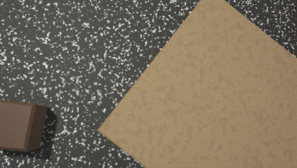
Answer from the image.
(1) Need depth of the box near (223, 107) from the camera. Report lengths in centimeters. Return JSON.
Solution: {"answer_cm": 12.3}
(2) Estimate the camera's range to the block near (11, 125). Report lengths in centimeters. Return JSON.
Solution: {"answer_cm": 11.1}
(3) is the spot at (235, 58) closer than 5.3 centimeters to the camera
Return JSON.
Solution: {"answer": false}
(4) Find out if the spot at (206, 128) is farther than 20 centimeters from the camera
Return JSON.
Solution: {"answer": false}
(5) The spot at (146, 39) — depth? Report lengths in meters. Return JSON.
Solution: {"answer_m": 0.152}
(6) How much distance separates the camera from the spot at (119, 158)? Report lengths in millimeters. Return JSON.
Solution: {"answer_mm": 137}
